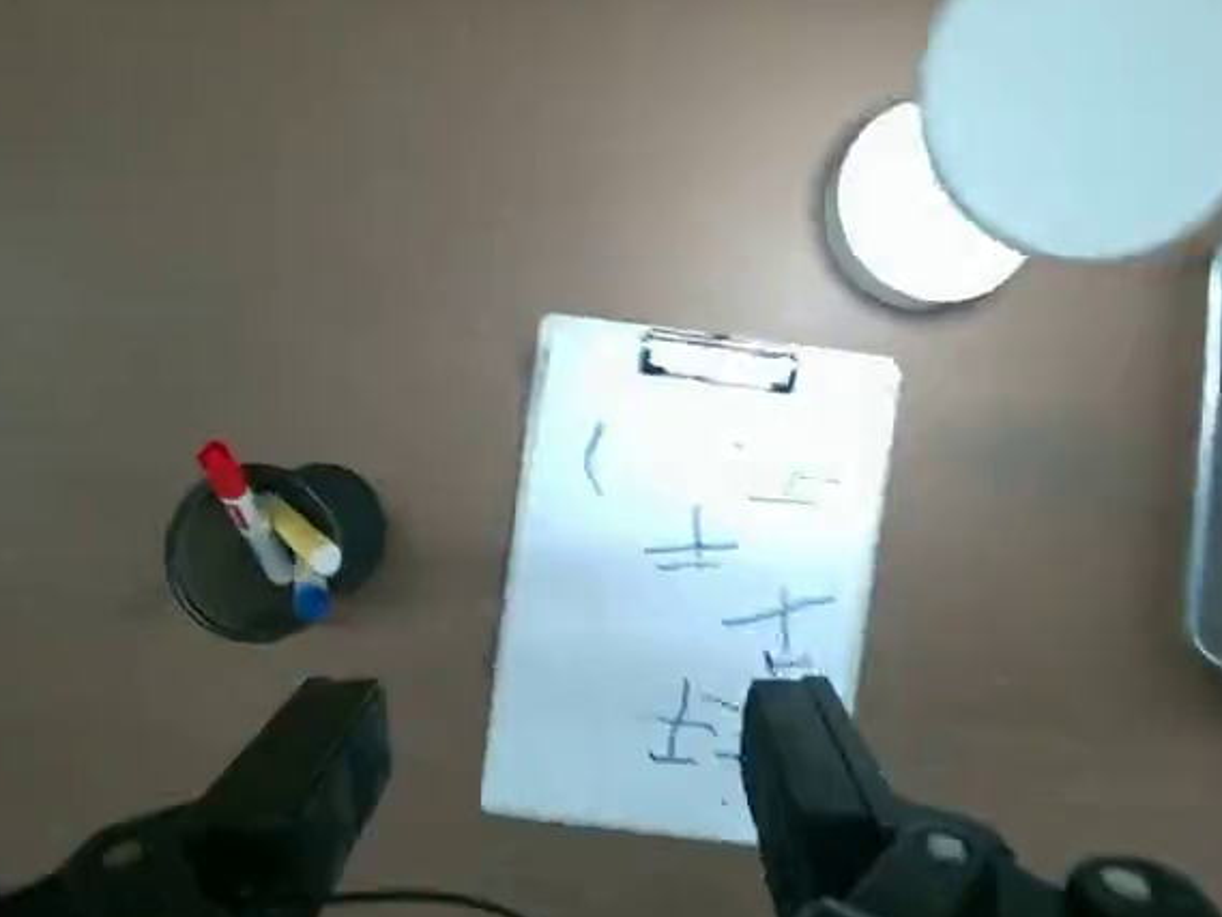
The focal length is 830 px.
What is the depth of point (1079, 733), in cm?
51.2
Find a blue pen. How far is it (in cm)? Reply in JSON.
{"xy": [308, 602], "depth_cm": 38.3}
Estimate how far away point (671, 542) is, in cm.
50.7
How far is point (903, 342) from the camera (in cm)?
50.8
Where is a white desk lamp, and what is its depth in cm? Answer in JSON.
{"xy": [1092, 108], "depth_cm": 28.5}
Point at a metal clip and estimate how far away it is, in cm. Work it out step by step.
Location: (722, 359)
Opposite edges: (638, 348), (798, 373)
Size in pixels = √((798 - 638)² + (373 - 348)²) = 162 px
Physical size ≈ 9.8 cm
Distance from the camera = focal length · physical size / size in pixels = 830 · 9.8 / 162 = 50.2 cm
